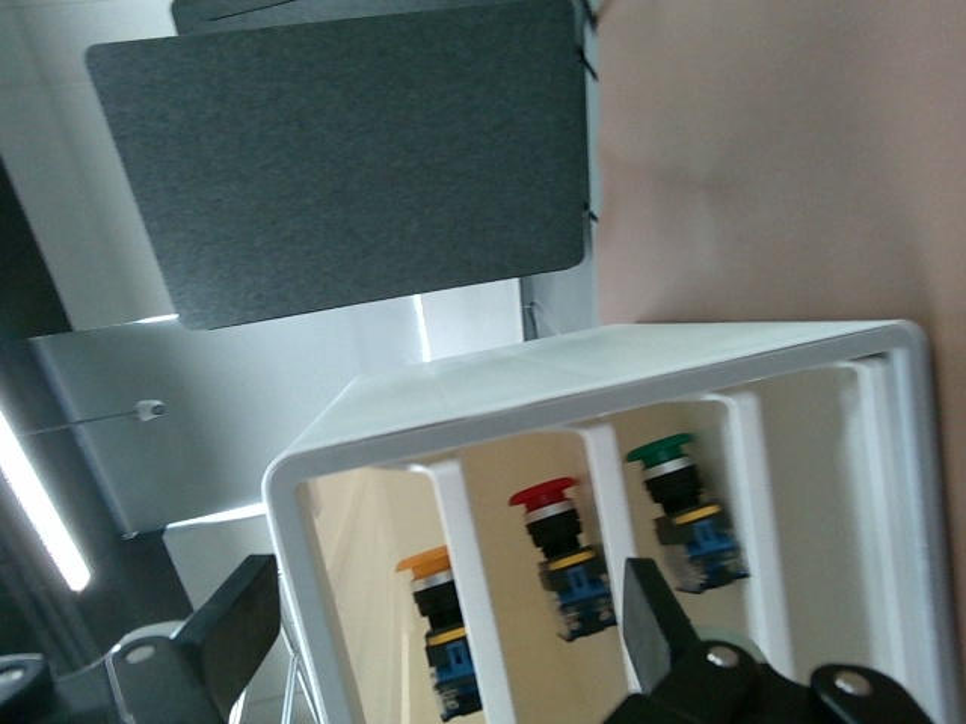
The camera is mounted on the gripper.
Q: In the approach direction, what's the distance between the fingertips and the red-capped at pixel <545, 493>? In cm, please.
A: approximately 14 cm
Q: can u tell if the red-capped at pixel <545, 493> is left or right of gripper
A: right
